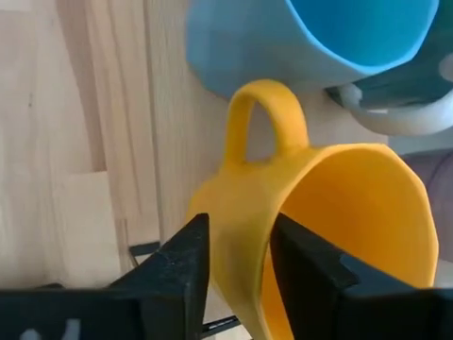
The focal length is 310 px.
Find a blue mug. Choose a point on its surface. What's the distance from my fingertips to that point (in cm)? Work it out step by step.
Where the fingertips would meet: pixel (241, 223), depth: about 10.9 cm
Blue mug: pixel (313, 43), depth: about 11.0 cm
Ahead = object depth - fingertip depth = 11.0 - 10.9 = 0.1 cm
Right of the fingertips: about 2.6 cm
Down from the fingertips: about -6.5 cm
Total distance = sqrt(ahead^2 + right^2 + down^2) = sqrt(0.1^2 + 2.6^2 + (-6.5)^2) = 7.0 cm
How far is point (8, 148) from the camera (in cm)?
27.0
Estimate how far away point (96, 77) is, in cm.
30.0
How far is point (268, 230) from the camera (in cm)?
8.8
